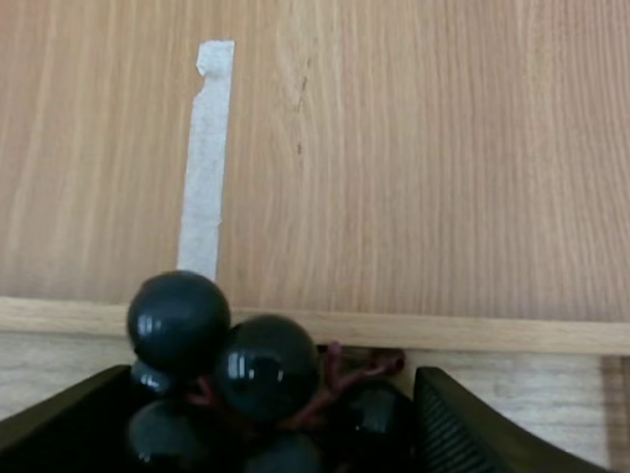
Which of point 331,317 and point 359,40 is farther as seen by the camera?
point 359,40

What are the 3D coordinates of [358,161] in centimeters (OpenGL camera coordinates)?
(1.3, 2.3, -14.8)

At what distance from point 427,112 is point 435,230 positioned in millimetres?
39

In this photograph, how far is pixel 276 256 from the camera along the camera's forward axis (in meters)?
0.141

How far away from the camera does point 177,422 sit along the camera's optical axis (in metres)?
0.088

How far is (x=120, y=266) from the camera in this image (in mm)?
142

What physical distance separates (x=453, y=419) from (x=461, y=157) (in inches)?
3.46

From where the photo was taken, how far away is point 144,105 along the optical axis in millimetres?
154

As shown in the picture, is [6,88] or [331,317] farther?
[6,88]

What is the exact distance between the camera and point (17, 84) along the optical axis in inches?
6.18

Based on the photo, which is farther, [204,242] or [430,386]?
[204,242]

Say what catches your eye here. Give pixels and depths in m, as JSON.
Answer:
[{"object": "grapes", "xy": [180, 317], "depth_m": 0.089}]

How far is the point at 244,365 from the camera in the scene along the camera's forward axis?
0.279ft

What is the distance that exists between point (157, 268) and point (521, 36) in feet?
0.448

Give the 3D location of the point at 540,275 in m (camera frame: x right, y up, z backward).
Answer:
(0.066, -0.011, -0.137)

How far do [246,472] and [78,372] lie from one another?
67 millimetres

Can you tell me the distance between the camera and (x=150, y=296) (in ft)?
0.297

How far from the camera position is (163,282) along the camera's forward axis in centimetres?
9.2
